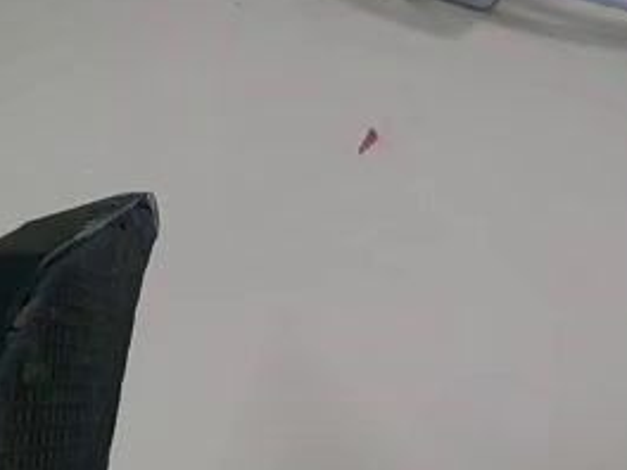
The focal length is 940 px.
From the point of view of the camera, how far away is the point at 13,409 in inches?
2.76

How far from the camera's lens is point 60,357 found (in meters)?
0.08

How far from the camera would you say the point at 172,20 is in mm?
236

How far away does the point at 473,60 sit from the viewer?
0.22 m

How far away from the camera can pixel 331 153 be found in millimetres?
210

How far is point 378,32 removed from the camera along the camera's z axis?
22.6cm

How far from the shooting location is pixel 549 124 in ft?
0.68

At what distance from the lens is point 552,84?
21.1 cm
